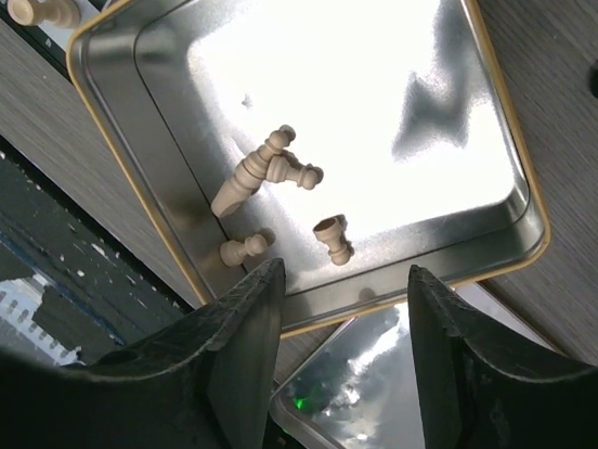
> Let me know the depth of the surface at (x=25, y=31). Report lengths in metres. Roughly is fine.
~0.28 metres
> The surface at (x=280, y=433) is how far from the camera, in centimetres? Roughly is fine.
~36 centimetres
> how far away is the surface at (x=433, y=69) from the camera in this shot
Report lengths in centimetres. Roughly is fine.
~24 centimetres
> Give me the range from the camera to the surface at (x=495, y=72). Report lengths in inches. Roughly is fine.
~7 inches
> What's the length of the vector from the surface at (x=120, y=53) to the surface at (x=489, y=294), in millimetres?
~251 millimetres
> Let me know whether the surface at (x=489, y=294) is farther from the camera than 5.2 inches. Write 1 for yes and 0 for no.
1
